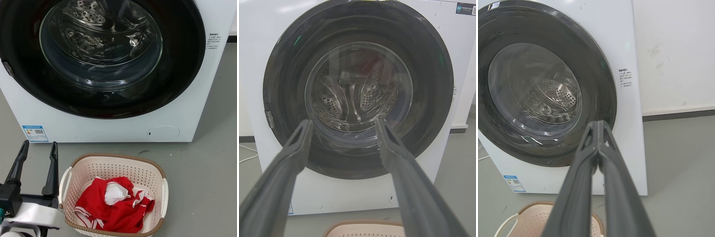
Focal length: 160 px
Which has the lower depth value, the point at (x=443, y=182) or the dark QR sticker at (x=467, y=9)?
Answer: The dark QR sticker at (x=467, y=9).
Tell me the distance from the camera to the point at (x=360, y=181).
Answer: Approx. 22.7in.
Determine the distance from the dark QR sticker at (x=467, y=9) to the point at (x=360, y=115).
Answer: Approx. 15.6in.
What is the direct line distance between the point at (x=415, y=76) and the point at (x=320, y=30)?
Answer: Approx. 10.2in.
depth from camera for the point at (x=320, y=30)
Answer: Approx. 13.4in.
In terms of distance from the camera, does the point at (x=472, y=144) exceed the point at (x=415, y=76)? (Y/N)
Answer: Y.
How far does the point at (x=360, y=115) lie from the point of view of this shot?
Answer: Approx. 20.7in.
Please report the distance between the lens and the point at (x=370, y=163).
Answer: Approx. 20.0in.
